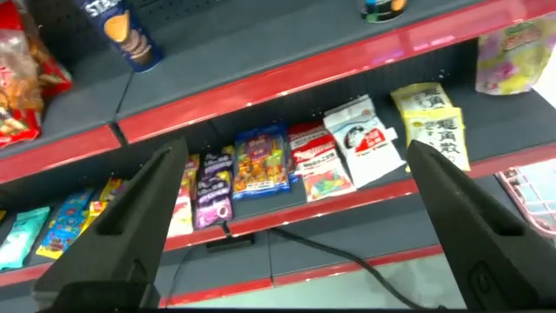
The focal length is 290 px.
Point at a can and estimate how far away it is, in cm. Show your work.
Position in the image: (113, 17)
Edge pixels: (108, 37), (136, 16)
Apparent size = sqrt((136 - 108)^2 + (37 - 16)^2) = 35 px
Actual size ≈ 5.9 cm
Depth = focal length * actual size / apparent size = 290 * 5.9 / 35 = 48.9 cm
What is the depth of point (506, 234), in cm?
8.2
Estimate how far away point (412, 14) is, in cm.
38.7
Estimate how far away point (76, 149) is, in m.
0.498
